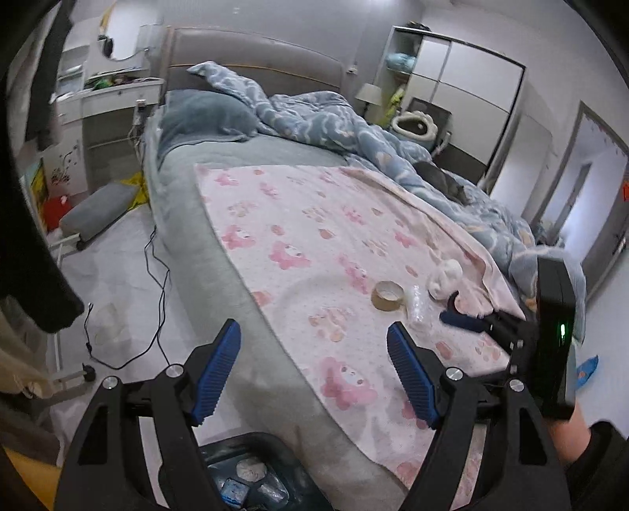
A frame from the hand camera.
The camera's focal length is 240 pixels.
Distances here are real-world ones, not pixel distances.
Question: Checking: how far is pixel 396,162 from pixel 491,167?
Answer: The distance is about 166.7 cm.

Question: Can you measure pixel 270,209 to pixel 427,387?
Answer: That's roughly 42.6 cm.

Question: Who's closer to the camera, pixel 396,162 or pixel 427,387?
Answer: Pixel 427,387, by the look of it.

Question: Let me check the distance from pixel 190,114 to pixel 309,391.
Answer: Somewhere around 96.0 cm.

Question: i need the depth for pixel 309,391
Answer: It's 23.5 cm away.

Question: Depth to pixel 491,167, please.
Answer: Depth: 156.6 cm.

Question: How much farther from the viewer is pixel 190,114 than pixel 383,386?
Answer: Something like 47.7 cm.

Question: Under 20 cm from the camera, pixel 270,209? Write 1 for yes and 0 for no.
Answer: 0

